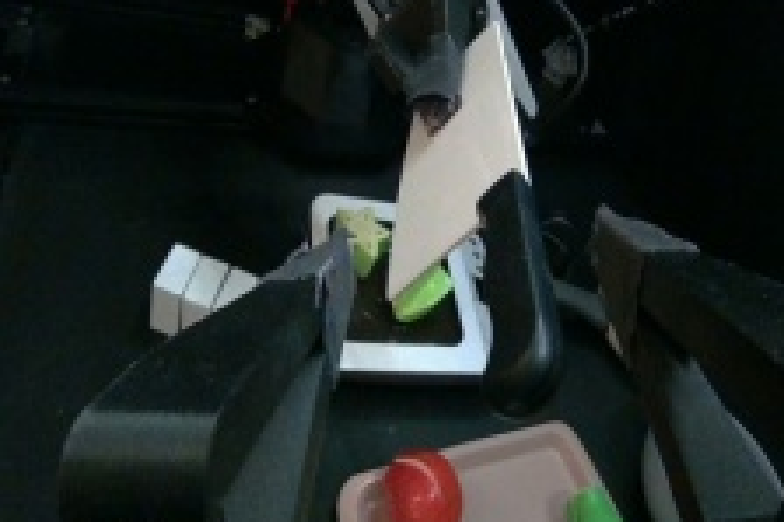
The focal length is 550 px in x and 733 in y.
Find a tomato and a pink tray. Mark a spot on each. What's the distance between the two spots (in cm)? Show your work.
Tomato: at (421, 506), depth ≈ 33.7 cm
Pink tray: at (488, 478), depth ≈ 41.3 cm
Difference in the image plane ≈ 5.0 cm
Depth difference = 41.3 - 33.7 = 7.6 cm
Total distance = sqrt(difference in the image plane^2 + depth difference^2) = sqrt(5.0^2 + 7.6^2) = 9.1 cm
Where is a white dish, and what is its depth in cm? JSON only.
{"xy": [393, 324], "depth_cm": 42.3}
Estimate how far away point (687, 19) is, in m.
0.608
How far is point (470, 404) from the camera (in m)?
0.444
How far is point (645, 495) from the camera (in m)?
0.430
